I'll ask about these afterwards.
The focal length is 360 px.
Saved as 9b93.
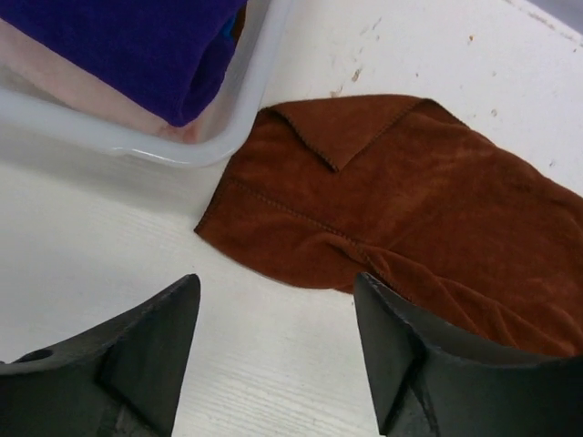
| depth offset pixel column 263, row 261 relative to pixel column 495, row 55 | -93 mm. |
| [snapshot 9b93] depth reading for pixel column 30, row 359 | 72 mm. |
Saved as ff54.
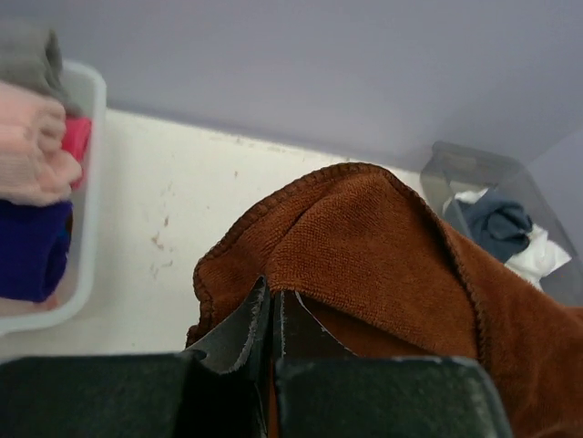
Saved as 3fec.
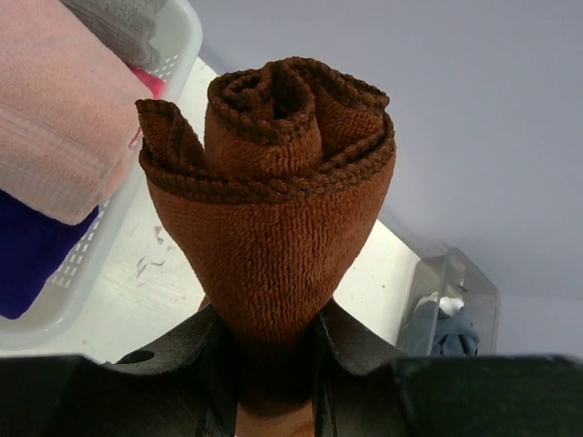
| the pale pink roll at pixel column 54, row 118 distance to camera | 188 mm. |
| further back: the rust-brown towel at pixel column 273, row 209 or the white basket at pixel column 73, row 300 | The white basket. |
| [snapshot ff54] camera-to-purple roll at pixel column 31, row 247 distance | 306 mm. |
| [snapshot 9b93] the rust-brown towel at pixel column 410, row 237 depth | 332 mm. |
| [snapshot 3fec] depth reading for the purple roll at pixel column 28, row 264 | 235 mm. |
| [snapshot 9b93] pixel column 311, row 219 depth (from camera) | 315 mm. |
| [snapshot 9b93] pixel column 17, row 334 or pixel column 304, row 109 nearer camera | Pixel column 17, row 334. |
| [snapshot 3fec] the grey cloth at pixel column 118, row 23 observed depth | 257 mm. |
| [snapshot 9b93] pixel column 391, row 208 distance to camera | 331 mm. |
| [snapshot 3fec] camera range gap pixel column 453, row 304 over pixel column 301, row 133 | 765 mm. |
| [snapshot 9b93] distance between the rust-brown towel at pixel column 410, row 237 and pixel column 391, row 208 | 32 mm. |
